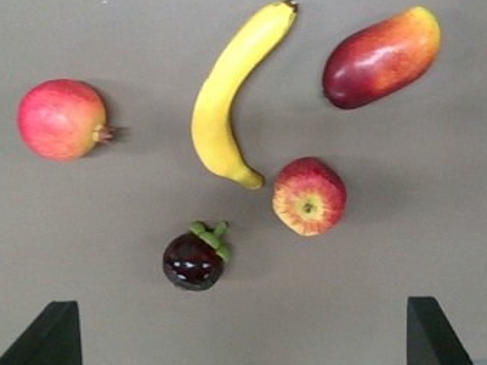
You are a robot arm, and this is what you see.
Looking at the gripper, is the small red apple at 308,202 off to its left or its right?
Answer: Right
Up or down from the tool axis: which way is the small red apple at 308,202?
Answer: Down
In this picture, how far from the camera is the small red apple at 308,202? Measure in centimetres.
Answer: 51.3 centimeters
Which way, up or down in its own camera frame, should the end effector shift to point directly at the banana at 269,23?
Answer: Up
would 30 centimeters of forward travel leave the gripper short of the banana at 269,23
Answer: Yes
